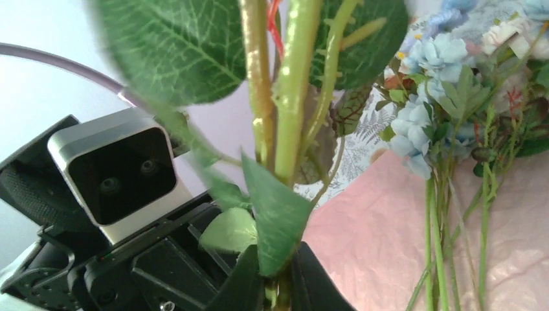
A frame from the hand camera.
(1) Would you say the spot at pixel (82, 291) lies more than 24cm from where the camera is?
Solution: no
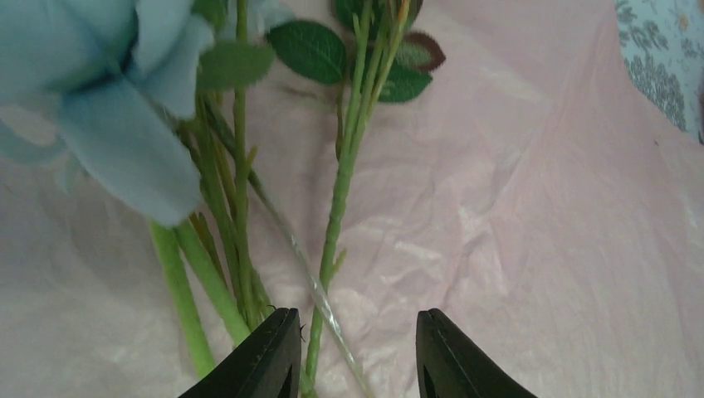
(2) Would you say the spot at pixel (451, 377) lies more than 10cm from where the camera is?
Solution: no
